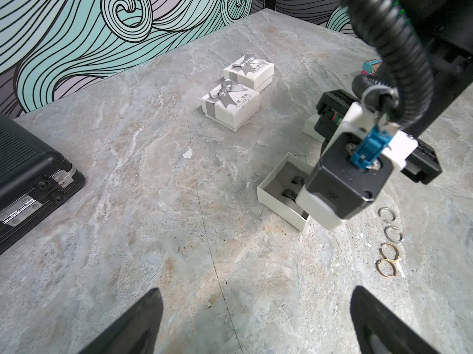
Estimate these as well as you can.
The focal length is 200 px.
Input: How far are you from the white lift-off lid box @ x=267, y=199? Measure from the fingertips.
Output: 166 mm, roughly.
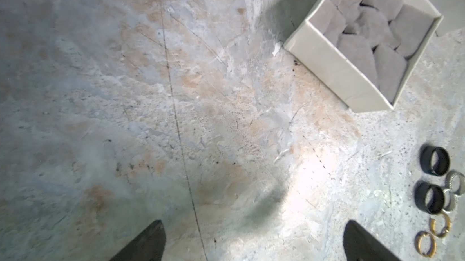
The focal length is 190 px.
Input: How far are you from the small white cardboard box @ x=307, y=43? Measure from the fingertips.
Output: 99 mm, roughly.
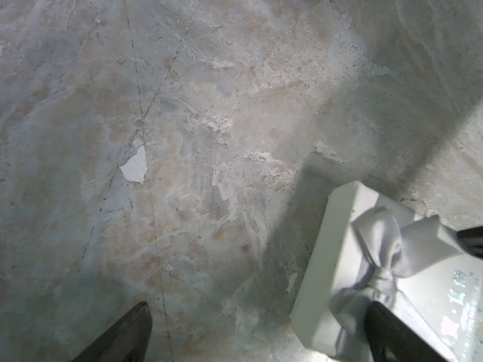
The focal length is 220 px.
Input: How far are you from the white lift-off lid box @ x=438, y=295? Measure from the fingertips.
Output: 91 mm, roughly.
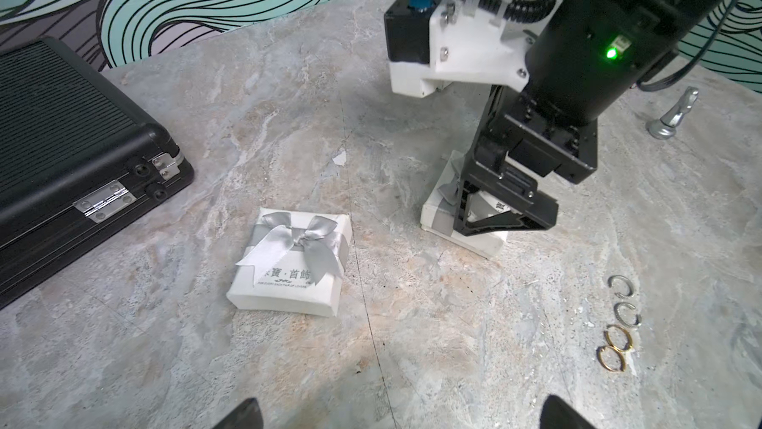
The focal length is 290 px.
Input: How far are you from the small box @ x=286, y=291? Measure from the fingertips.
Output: 134 mm, roughly.
